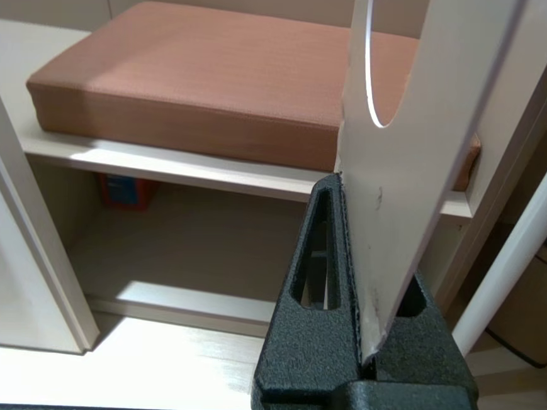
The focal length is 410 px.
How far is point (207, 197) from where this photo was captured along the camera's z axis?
3.583ft

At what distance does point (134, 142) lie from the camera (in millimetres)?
664

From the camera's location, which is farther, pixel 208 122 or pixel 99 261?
pixel 99 261

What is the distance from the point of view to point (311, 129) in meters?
0.595

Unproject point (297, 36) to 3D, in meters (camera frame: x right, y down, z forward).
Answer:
(0.049, -0.340, 0.825)

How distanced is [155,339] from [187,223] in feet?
0.938

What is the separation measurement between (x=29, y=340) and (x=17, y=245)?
11.31 inches

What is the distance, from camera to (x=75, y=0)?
0.990 metres

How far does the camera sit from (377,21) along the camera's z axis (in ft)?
2.901

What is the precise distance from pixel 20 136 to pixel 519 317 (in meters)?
0.996

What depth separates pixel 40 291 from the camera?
27.77 inches

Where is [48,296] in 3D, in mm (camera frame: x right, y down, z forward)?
(-379, 156, 714)

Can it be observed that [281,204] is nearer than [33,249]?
No

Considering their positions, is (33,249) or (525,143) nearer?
(525,143)

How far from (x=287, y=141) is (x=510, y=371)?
0.722 meters

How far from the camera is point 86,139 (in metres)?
0.670

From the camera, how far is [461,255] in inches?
24.58
